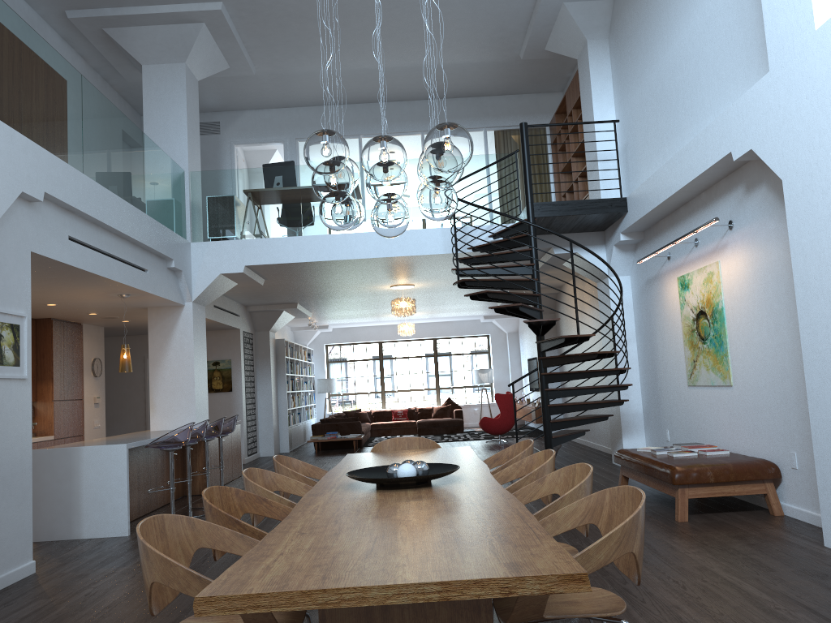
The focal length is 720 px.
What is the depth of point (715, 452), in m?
6.63
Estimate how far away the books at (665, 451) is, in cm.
693.9
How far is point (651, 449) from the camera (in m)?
7.24
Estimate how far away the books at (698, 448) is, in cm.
698.2
